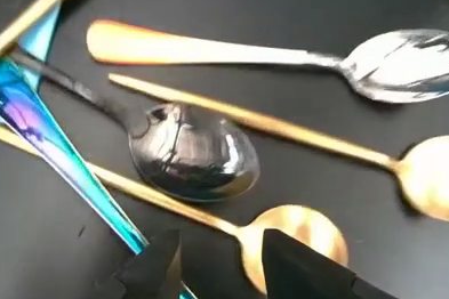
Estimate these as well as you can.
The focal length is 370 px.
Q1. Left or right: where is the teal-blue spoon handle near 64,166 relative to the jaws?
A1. My answer: left.

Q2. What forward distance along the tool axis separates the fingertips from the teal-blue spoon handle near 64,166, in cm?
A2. Estimated 4.0 cm.

